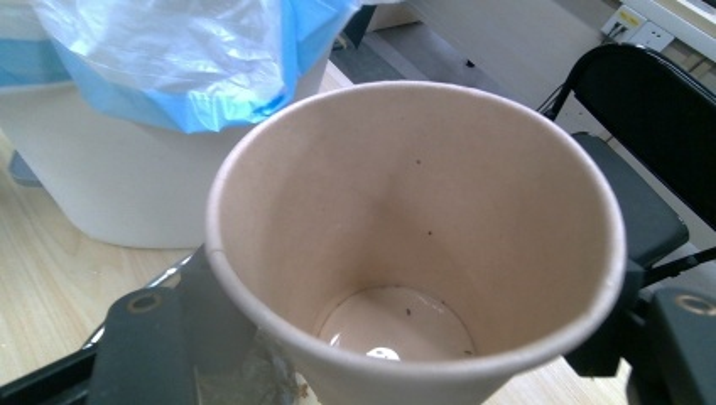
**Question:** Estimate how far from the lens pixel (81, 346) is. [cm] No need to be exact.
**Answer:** about 25 centimetres

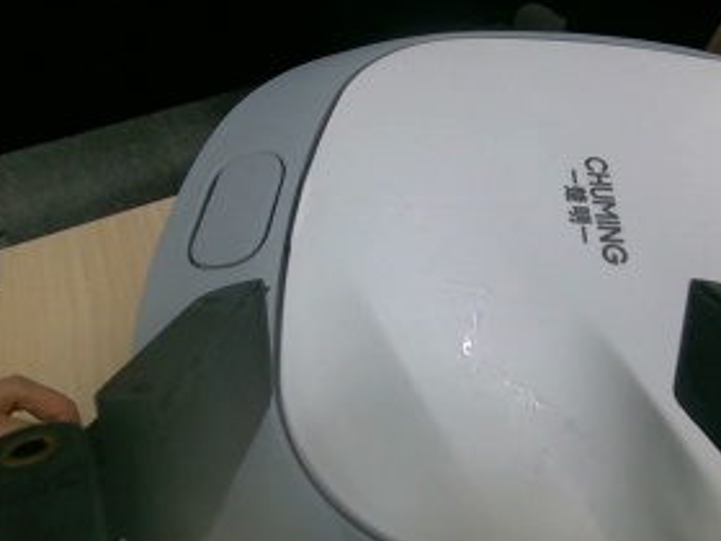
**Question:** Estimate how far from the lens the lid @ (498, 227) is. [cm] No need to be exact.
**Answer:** about 14 centimetres

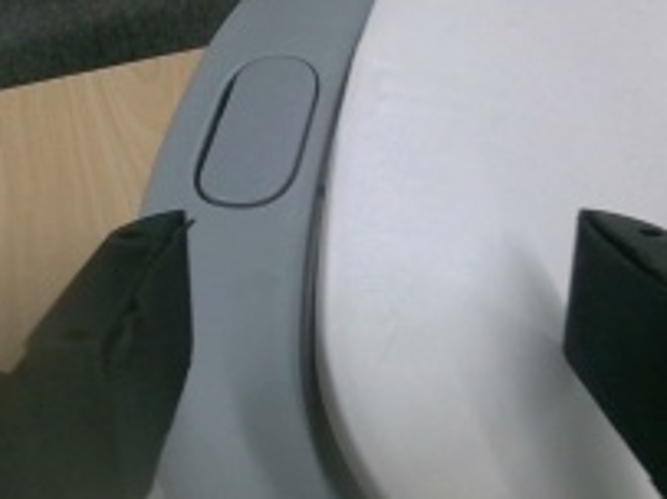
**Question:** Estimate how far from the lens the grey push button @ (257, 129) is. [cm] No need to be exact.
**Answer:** about 15 centimetres

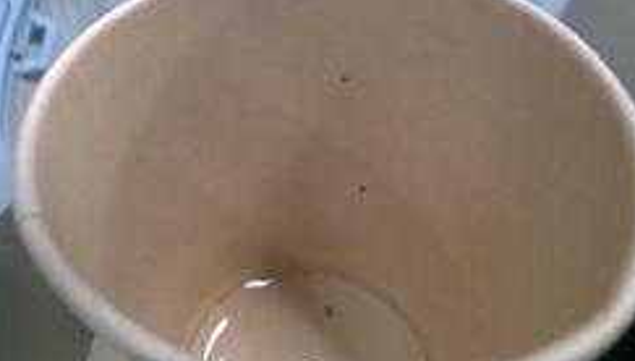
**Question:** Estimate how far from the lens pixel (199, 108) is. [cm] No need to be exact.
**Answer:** about 10 centimetres

